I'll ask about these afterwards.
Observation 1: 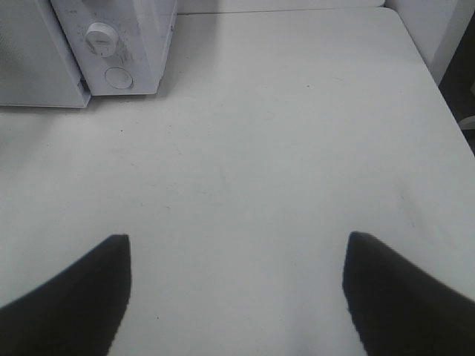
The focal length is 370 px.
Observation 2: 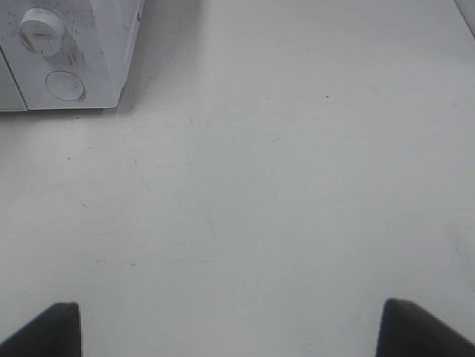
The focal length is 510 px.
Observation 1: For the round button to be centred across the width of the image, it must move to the right.
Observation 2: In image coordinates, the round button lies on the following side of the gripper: left.
